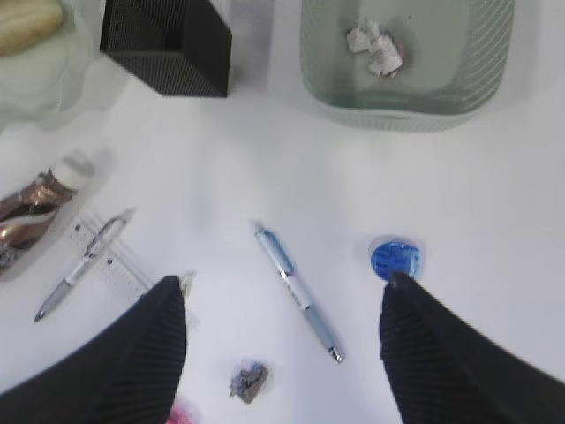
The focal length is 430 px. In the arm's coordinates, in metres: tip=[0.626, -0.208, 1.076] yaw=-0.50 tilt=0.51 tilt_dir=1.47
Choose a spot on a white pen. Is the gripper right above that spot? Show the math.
White pen: at (267, 238)
Where the gripper would land: (339, 235)
Offset right in the picture ~ -0.066 m
Offset up in the picture ~ -0.004 m
Picture right, in the arm's axes = (cos(yaw), sin(yaw)) = (cos(-0.50), sin(-0.50)) = (0.878, -0.479)
Picture up, in the arm's axes = (-sin(yaw), cos(yaw)) = (0.479, 0.878)
Move = offset right * picture right + offset up * picture up = -0.066 * (0.878, -0.479) + (-0.004) * (0.479, 0.878) = (-0.060, 0.028) m
Target = tip + move = (0.626, -0.208) + (-0.060, 0.028) = (0.566, -0.180) m
Length of the move = sqrt((-0.060)**2 + 0.028**2) = 0.066 m
Lined up (within 0.02 m)? 0.066 >= 0.02, so no
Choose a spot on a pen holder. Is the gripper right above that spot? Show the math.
Pen holder: at (179, 55)
Where the gripper would land: (339, 235)
Offset right in the picture ~ -0.118 m
Offset up in the picture ~ 0.143 m
Picture right, in the arm's axes = (cos(yaw), sin(yaw)) = (cos(-0.50), sin(-0.50)) = (0.878, -0.479)
Picture up, in the arm's axes = (-sin(yaw), cos(yaw)) = (0.479, 0.878)
Move = offset right * picture right + offset up * picture up = -0.118 * (0.878, -0.479) + 0.143 * (0.479, 0.878) = (-0.035, 0.182) m
Target = tip + move = (0.626, -0.208) + (-0.035, 0.182) = (0.591, -0.026) m
Length of the move = sqrt((-0.035)**2 + 0.182**2) = 0.185 m
Lined up (within 0.02 m)? 0.185 >= 0.02, so no
